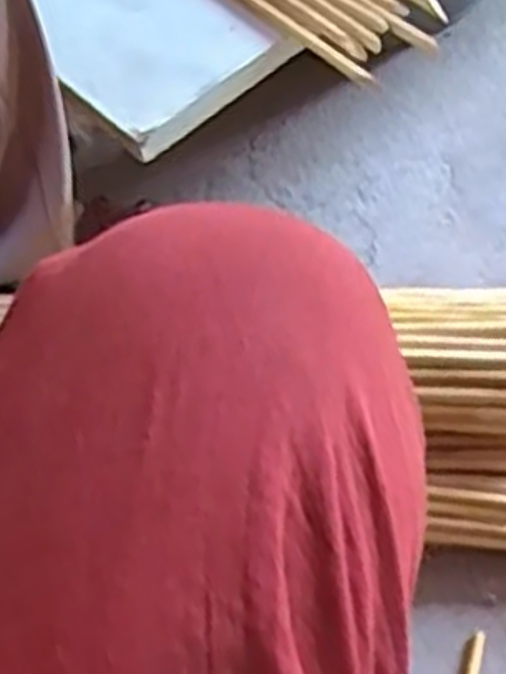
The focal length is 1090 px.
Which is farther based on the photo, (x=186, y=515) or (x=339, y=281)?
(x=339, y=281)

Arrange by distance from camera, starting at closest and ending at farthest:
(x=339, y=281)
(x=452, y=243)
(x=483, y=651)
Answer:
(x=339, y=281), (x=483, y=651), (x=452, y=243)

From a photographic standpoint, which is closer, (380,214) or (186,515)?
(186,515)

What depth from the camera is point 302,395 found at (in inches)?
13.73

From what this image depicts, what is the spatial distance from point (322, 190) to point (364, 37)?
0.191 m

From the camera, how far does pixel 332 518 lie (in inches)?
13.61

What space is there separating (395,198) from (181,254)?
0.526 metres

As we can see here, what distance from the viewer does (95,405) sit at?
34.1 centimetres

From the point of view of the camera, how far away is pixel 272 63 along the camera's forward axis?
71.3 centimetres

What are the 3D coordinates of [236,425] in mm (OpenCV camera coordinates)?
(-5, 27, 341)

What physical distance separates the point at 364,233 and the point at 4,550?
1.817ft

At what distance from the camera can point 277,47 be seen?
2.315 ft

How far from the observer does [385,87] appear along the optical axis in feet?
3.041

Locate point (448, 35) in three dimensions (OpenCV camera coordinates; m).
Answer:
(0.181, -0.279, 0.977)

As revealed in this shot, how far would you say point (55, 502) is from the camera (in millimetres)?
336

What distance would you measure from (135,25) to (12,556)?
489 mm

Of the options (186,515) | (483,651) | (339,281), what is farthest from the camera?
(483,651)

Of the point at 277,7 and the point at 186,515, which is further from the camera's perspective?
the point at 277,7

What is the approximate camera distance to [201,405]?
341 mm

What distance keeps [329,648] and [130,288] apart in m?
0.129

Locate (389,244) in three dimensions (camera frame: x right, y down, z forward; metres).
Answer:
(0.105, -0.071, 0.835)

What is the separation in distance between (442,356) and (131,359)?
37.0 centimetres

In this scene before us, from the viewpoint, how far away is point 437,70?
0.945 meters
